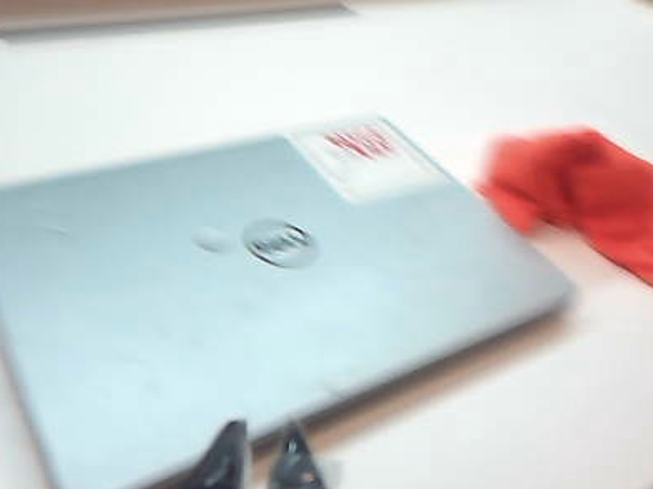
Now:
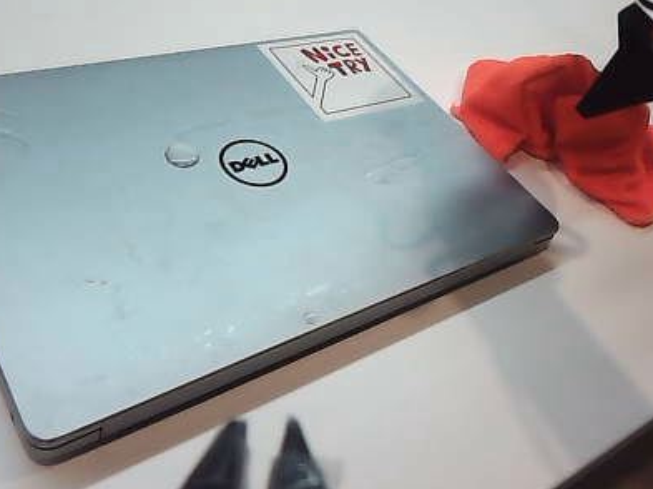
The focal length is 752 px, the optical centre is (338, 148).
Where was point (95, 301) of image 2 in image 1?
[130, 377]
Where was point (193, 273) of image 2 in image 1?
[221, 348]
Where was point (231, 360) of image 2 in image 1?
[255, 428]
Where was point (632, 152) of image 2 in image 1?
[650, 215]
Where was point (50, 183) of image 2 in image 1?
[92, 270]
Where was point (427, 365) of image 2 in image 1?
[450, 432]
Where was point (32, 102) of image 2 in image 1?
[78, 198]
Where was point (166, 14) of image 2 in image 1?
[203, 111]
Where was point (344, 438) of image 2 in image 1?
out of view
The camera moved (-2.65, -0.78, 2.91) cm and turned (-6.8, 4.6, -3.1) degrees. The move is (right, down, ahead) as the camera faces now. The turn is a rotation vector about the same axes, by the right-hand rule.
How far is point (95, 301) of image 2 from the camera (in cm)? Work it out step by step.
Same point in image 1: (130, 377)
Lens distortion: small
Corrected for the turn = (130, 377) rotated by (6.8, -4.6, 3.1) degrees = (60, 274)
Shift in x = 60 - 95 = -35 px
Pixels from centre = 60 - 338 = -278 px
Depth = (focal length * move right - pixels from centre * move ahead) / shift = (752 * (-2.65) - (-278) * 2.91) / (-35) = (-1992.8 - (-808.98)) / (-35) = -1183.82 / (-35) = 33.8 cm
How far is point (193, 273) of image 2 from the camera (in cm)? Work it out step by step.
Same point in image 1: (221, 348)
Lens distortion: small
Corrected for the turn = (221, 348) rotated by (6.8, -4.6, 3.1) degrees = (154, 249)
Shift in x = 154 - 193 = -39 px
Pixels from centre = 154 - 338 = -184 px
Depth = (focal length * move right - pixels from centre * move ahead) / shift = (752 * (-2.65) - (-184) * 2.91) / (-39) = (-1992.8 - (-535.44)) / (-39) = -1457.36 / (-39) = 37.4 cm
